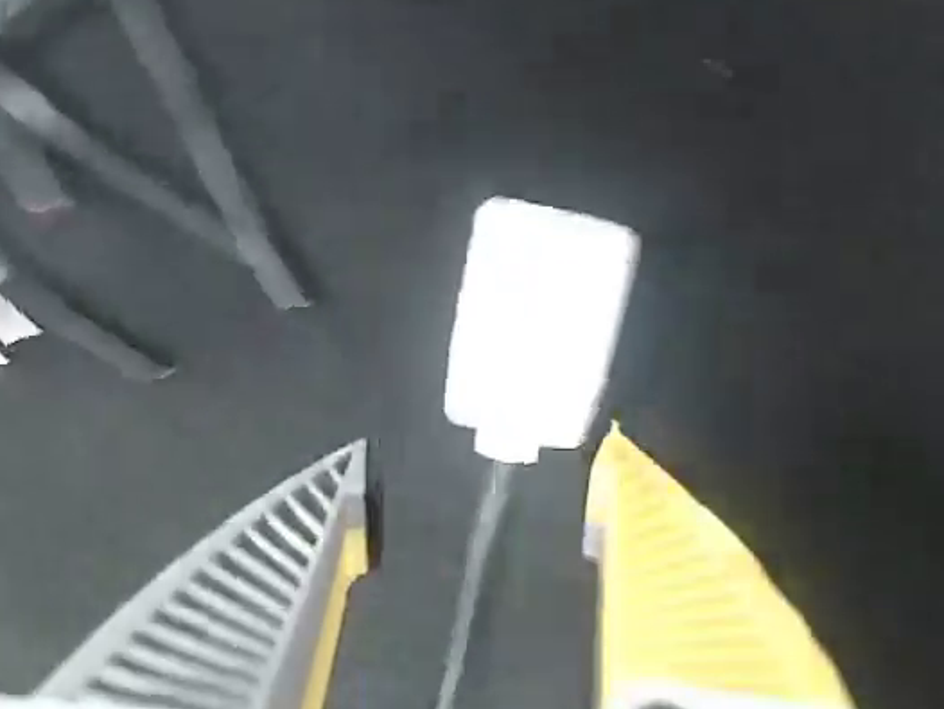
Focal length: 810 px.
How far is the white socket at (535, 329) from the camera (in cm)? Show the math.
Physical size ~ 5.1 cm
Endpoints: (507, 461), (561, 210)
Apparent size = sqrt((561 - 507)**2 + (461 - 210)**2) = 257 px
Distance from the camera = focal length * physical size / apparent size = 810 * 5.1 / 257 = 16.1 cm
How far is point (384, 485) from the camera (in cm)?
20.3
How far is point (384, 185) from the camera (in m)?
0.193
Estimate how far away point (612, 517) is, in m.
0.103
